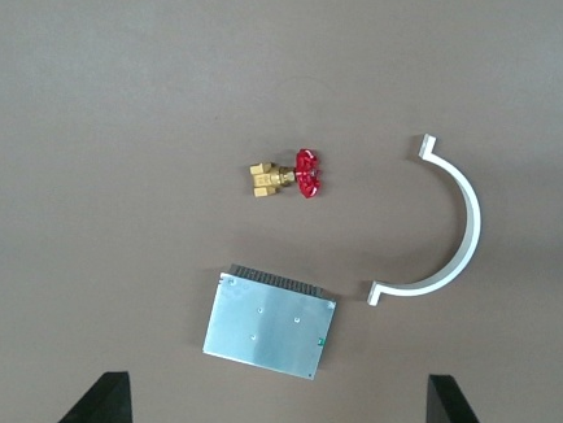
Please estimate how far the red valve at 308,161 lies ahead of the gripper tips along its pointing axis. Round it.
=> Measured along the approach axis, the fingertips are short of the red valve at 308,161 by 36 cm.
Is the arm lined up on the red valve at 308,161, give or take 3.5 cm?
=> no
